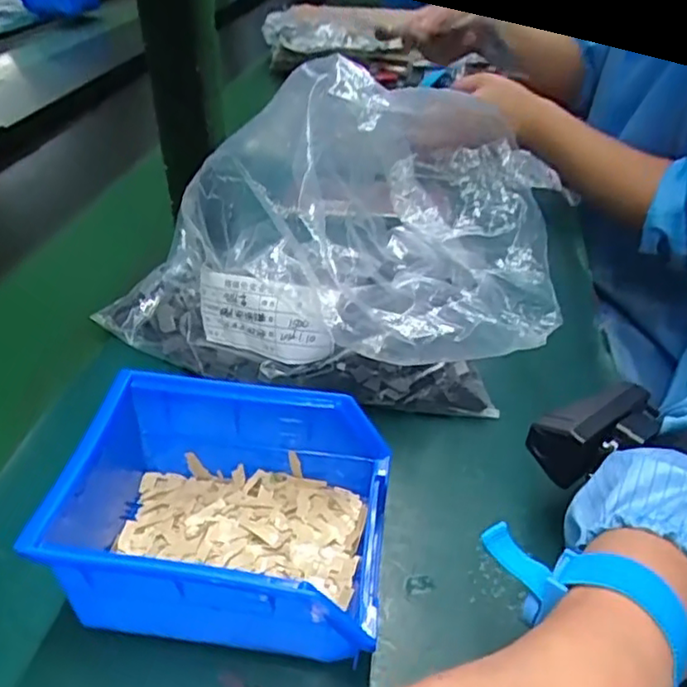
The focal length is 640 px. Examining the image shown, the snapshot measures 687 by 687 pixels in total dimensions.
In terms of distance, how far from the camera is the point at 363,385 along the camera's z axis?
0.393 m

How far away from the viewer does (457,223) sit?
17.40 inches

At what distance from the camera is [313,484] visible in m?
0.337

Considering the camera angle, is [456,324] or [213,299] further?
[213,299]

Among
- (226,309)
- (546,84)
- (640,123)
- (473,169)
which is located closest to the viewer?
(226,309)

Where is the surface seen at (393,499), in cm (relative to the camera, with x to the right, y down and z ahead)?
(2.7, 8.6, 35.0)

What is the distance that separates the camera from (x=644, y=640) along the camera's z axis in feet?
0.626

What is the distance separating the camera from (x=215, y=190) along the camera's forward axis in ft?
1.281

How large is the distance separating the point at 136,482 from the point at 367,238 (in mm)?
188

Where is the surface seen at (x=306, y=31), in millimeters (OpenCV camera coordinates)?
(-64, -544, 1110)

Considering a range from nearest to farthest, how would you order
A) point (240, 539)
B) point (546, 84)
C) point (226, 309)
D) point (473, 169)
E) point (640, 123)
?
point (240, 539)
point (226, 309)
point (473, 169)
point (640, 123)
point (546, 84)

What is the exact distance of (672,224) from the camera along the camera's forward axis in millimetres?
560

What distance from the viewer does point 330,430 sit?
32.2 centimetres

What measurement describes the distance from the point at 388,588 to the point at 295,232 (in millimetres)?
193

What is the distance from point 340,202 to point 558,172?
43.2 cm

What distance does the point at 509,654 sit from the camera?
18.8 cm

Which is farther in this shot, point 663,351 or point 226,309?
point 663,351

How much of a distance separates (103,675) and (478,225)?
34.3 cm

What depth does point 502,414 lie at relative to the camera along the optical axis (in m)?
0.409

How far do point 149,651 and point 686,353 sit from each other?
61.4 cm

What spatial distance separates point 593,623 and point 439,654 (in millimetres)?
114

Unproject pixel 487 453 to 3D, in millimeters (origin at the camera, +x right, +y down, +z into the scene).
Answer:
(88, 67, 388)

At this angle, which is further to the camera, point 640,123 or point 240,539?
point 640,123
